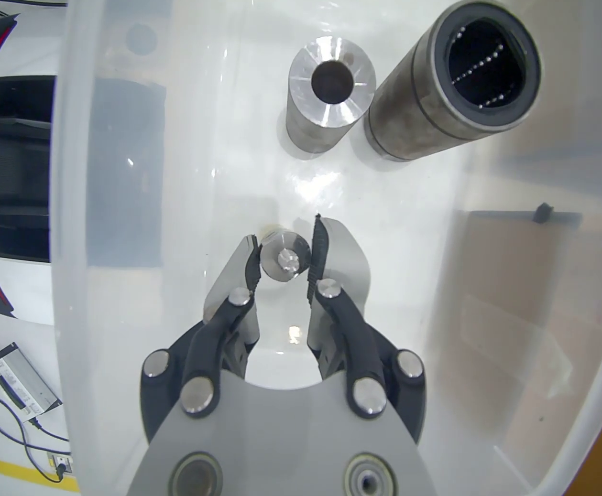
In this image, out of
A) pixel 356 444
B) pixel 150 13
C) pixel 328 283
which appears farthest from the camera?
pixel 150 13

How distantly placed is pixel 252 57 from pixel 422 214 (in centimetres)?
15.0

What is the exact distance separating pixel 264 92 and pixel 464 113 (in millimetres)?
112

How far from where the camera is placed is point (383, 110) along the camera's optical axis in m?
0.112

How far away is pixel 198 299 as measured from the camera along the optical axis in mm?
159

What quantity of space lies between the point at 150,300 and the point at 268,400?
0.458 ft

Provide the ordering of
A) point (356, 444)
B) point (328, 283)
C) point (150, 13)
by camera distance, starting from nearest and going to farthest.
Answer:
1. point (356, 444)
2. point (328, 283)
3. point (150, 13)

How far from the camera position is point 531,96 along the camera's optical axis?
0.077 metres

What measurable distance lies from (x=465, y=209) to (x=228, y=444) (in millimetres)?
178

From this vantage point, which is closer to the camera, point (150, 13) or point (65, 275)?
point (65, 275)

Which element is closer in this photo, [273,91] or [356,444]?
[356,444]

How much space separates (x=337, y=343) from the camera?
0.257ft

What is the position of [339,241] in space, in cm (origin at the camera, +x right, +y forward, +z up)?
(1.7, 10.7, 0.3)

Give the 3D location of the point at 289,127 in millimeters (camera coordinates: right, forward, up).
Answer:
(-7, 128, 70)

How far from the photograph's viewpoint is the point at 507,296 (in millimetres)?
121

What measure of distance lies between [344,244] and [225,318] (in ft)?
0.195

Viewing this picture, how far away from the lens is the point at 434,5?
5.08 inches

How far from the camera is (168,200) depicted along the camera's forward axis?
0.144 metres

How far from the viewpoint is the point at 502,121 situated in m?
0.080

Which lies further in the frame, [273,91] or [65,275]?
[273,91]

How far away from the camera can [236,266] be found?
10.4 centimetres

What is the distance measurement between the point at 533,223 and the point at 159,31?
23.6 centimetres

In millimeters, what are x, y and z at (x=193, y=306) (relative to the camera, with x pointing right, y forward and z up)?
(-76, 160, -41)
